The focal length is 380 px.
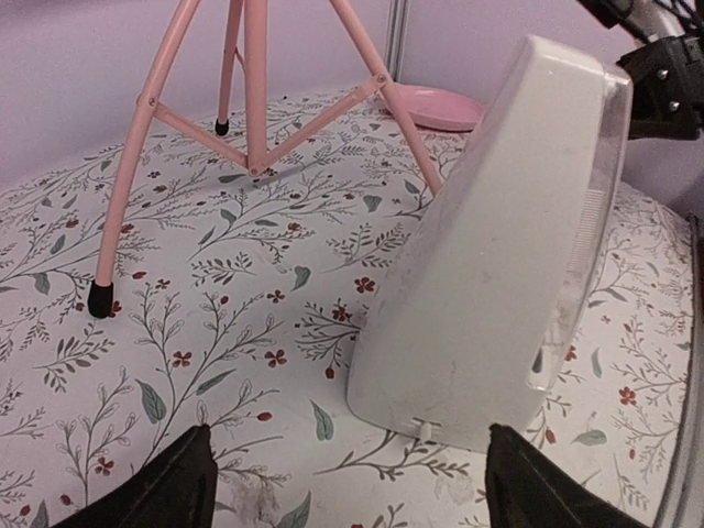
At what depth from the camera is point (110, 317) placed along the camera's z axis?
23.9cm

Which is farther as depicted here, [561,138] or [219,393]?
[219,393]

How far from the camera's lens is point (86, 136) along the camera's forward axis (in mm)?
446

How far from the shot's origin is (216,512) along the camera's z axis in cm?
15.3

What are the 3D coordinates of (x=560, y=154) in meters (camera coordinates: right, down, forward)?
(0.071, -0.035, 0.109)

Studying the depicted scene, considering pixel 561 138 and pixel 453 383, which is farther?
pixel 453 383

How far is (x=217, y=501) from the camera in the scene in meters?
0.158

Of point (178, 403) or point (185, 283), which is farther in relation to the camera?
point (185, 283)

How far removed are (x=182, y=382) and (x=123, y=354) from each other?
0.166 feet

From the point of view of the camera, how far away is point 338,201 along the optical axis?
378 mm

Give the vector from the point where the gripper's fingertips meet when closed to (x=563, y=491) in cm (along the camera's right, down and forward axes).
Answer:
(4.3, -0.5, -3.6)

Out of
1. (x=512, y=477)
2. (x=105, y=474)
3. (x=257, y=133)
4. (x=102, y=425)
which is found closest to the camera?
(x=512, y=477)

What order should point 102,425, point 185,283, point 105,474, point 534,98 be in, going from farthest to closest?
point 185,283, point 102,425, point 105,474, point 534,98

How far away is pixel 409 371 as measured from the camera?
171 millimetres

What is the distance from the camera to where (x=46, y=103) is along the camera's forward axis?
0.373m

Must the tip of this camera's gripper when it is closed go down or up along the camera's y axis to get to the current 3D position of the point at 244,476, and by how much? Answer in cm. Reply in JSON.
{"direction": "down", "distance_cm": 6.3}

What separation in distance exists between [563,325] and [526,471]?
0.092m

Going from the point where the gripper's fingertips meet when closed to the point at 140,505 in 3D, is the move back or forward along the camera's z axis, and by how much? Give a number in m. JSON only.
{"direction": "back", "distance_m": 0.039}

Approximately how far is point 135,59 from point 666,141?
0.887 meters

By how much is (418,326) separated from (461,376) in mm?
35

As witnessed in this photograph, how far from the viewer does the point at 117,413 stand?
7.29 inches

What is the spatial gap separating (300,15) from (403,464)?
28.06 inches

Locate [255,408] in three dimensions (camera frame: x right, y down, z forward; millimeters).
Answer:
(-55, 87, 203)

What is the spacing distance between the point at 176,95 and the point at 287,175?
291mm

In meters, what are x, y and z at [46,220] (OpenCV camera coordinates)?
(-0.332, -0.043, 0.318)

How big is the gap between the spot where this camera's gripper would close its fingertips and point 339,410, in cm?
12.0

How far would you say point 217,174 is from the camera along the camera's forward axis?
0.405 meters
